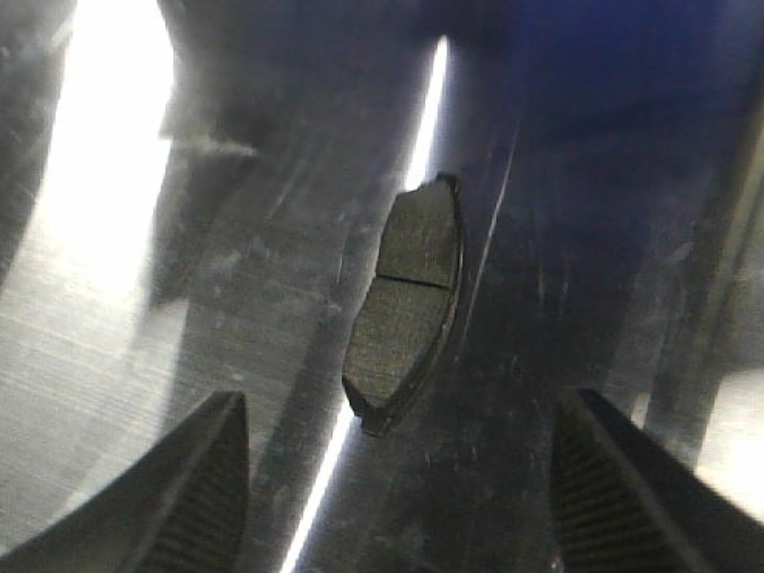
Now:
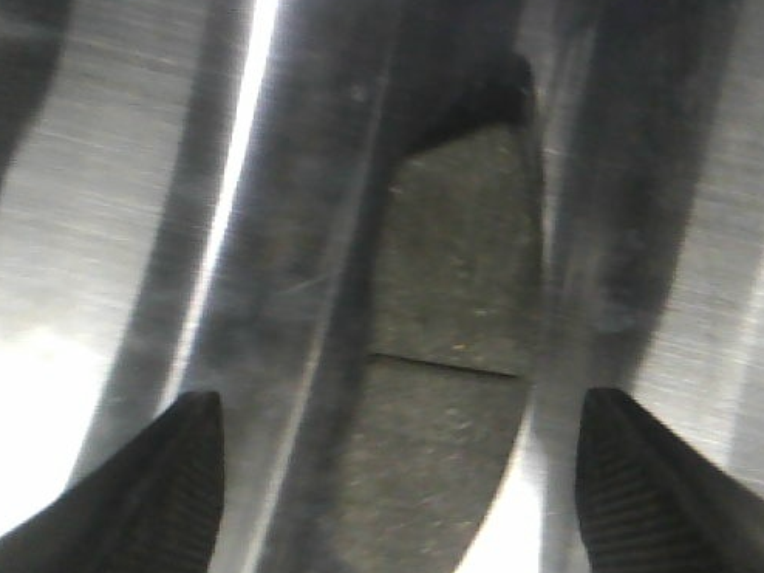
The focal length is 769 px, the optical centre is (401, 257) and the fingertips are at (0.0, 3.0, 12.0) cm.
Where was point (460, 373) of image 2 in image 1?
[415, 283]
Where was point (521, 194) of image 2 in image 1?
[449, 205]
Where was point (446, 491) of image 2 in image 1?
[402, 339]
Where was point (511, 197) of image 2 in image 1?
[444, 207]
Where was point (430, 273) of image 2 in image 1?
[406, 237]
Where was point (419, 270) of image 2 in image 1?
[401, 235]
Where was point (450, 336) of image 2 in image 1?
[412, 265]
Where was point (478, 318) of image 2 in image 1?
[426, 257]
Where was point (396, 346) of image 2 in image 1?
[386, 271]
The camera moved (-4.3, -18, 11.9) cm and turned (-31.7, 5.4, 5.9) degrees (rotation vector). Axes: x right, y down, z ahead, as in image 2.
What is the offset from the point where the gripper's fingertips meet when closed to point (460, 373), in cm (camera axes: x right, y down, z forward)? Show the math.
In image 1: (415, 283)
Lens distortion: small
Corrected for the turn = (415, 283) rotated by (31.7, -5.4, -5.9) degrees = (315, -181)
Disparity in y = -181 - 373 = -554 px
Pixels from centre = -181 - 257 = -438 px
Depth = (focal length * move down - pixels from centre * move ahead) / disparity = (769 * (-18) - (-438) * 11.9) / (-554) = (-13842 - (-5212.2)) / (-554) = -8629.8 / (-554) = 15.6 cm
Right of the camera = (x - centre x) * depth / focal length = (460 - 401) * 15.6 / 769 = 1.2 cm
Down from the camera = (y - centre y) * depth / focal length = (373 - 257) * 15.6 / 769 = 2.4 cm
Offset = (right, down, depth) - fingertips = (1.2, 2.4, 15.6) - (0.0, 3.0, 12.0) = (1.2, -0.6, 3.6) cm
If I closed now, would that point be between the fingertips? no
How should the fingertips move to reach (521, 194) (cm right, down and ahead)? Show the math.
In image 1: (449, 205)
Lens distortion: small
Corrected for the turn = (449, 205) rotated by (31.7, -5.4, -5.9) degrees = (344, -294)
Disparity in y = -294 - 194 = -488 px
Pixels from centre = -294 - 257 = -551 px
Depth = (focal length * move down - pixels from centre * move ahead) / disparity = (769 * (-18) - (-551) * 11.9) / (-488) = (-13842 - (-6556.9)) / (-488) = -7285.1 / (-488) = 14.9 cm
Right of the camera = (x - centre x) * depth / focal length = (521 - 401) * 14.9 / 769 = 2.3 cm
Down from the camera = (y - centre y) * depth / focal length = (194 - 257) * 14.9 / 769 = -1.2 cm
Offset = (right, down, depth) - fingertips = (2.3, -1.2, 14.9) - (0.0, 3.0, 12.0) = (2.3, -4.2, 2.9) cm
If I closed now, would that point be between the fingertips? no
